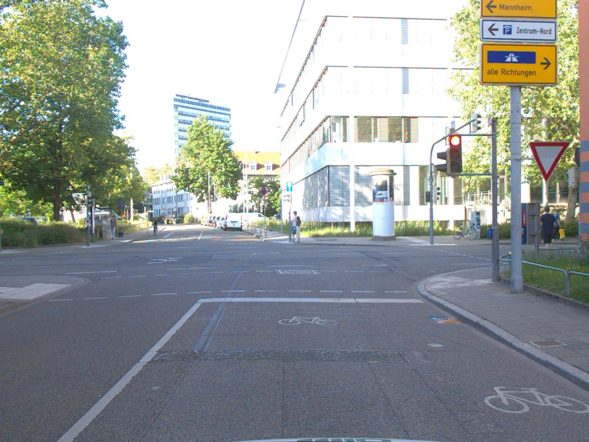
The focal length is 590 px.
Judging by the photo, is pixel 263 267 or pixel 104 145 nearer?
pixel 263 267

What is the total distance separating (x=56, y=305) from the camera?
38.2 ft

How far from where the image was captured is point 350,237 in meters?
38.6

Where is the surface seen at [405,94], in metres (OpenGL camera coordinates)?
(8.94, 9.74, -47.55)

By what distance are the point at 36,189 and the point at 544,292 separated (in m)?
42.3

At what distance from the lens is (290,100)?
3063 inches

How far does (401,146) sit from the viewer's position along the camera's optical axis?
156ft

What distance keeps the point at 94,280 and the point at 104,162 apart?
30.9 metres

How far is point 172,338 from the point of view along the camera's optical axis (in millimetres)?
7778

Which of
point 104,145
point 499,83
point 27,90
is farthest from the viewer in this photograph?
point 104,145

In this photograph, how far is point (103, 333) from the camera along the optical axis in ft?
27.4

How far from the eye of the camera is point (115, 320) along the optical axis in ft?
31.3

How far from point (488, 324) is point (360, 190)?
3896 cm

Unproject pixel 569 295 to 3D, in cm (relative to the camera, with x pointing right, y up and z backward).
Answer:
(462, -120, -985)

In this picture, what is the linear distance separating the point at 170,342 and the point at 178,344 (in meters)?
0.15

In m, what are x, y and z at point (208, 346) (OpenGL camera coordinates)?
(-1.06, -1.46, -7.33)

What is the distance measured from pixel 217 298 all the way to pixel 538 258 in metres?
6.94

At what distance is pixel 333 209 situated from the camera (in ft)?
154

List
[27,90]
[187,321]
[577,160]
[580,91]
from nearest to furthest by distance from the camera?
1. [187,321]
2. [580,91]
3. [577,160]
4. [27,90]

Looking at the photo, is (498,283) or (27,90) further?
(27,90)

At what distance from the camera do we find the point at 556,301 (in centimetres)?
990

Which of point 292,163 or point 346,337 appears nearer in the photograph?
point 346,337

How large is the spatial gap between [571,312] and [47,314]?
8.60 meters
